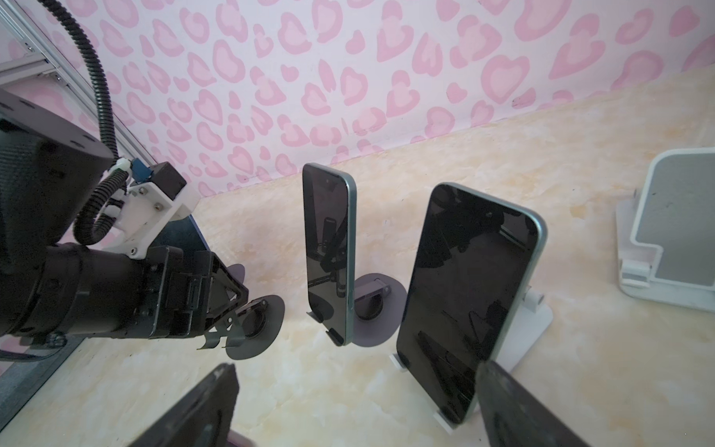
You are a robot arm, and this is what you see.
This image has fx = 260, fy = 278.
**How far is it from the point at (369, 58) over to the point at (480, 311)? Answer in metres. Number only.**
0.470

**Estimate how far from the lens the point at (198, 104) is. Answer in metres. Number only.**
0.616

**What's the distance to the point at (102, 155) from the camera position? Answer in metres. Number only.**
0.147

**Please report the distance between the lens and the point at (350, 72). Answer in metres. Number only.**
0.507

